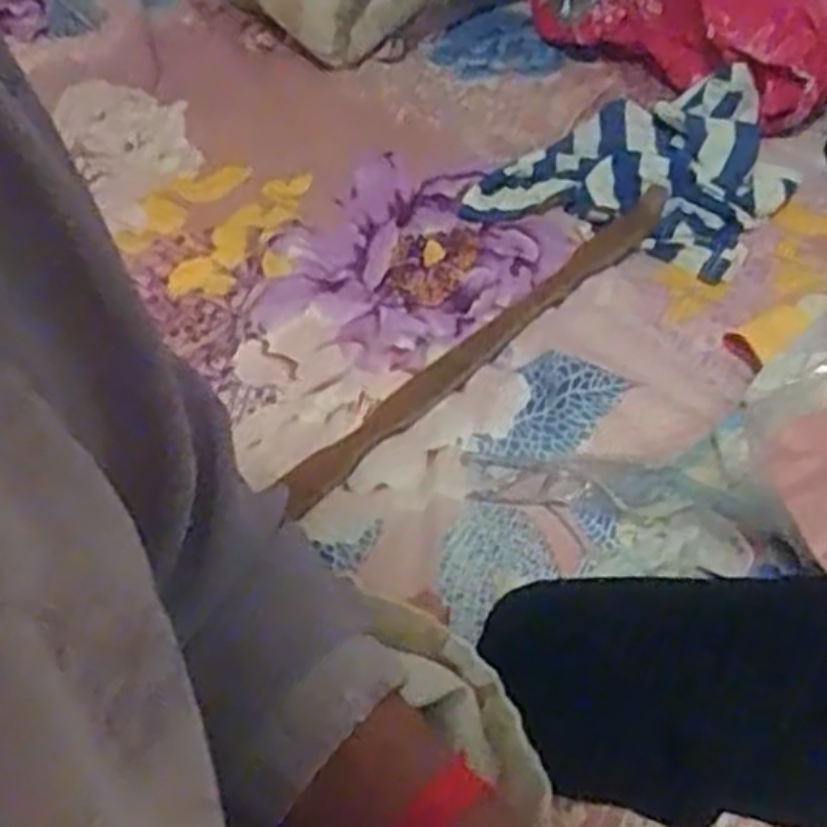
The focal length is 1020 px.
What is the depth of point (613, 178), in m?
0.839
